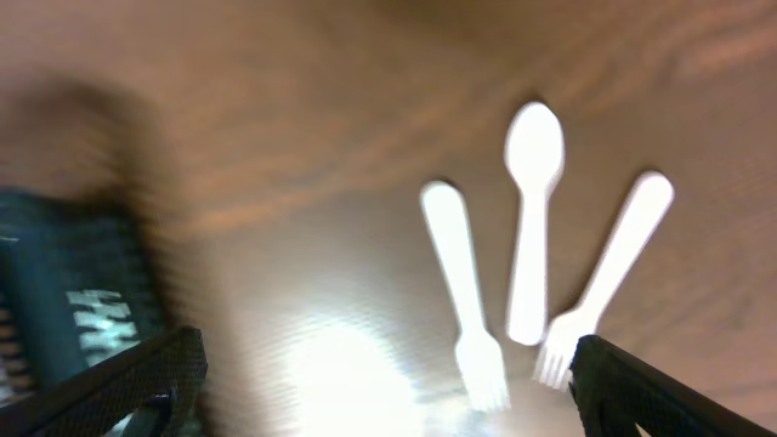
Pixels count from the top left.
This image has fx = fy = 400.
[request] How much distance separates the camera from the white fork handle seen at [443, 206]? [inches]
[reply] 10.6 inches.
[request] From the end effector's own viewpoint, up or down to point at the cutlery seen at [536, 137]?
[reply] Up.
[request] Find the left/right offset of the white fork handle seen at [443, 206] relative to the tips of the gripper. [inches]
[reply] 1.5 inches to the right.
[request] Give me the range from the camera to the cutlery seen at [536, 137]. [inches]
[reply] 10.1 inches.
[request] Does the end effector have to travel left to line up with the cutlery seen at [536, 137]? True or false?
[reply] False.
